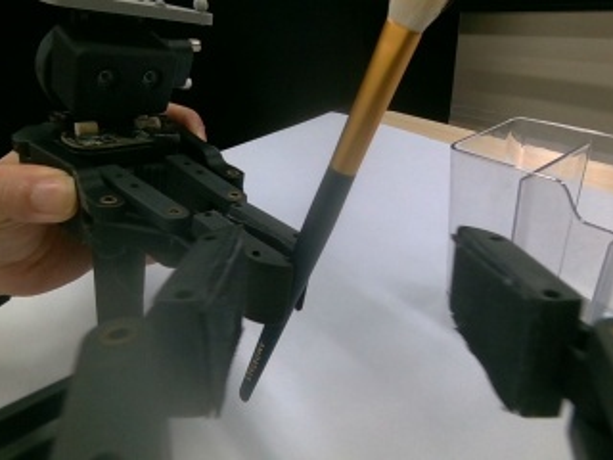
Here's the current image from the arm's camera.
<question>Which one is less deep in the scene, point <514, 426> or point <343, 29>? Answer in JSON.</question>
<answer>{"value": "point <514, 426>"}</answer>
<question>Camera distance of point <374, 73>? Use centimetres. Answer in JSON.</question>
<answer>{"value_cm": 9.1}</answer>
<question>Pick the farther one: point <263, 432> or point <364, 301>. Answer in JSON.</question>
<answer>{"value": "point <364, 301>"}</answer>
<question>Say whether point <353, 322> sits closer to the lens than point <290, 418> does. Answer in JSON.</question>
<answer>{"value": false}</answer>
<question>Distance between point <263, 432> and point <514, 426> please
Use centimetres. Answer in JSON.</question>
<answer>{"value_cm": 11.7}</answer>
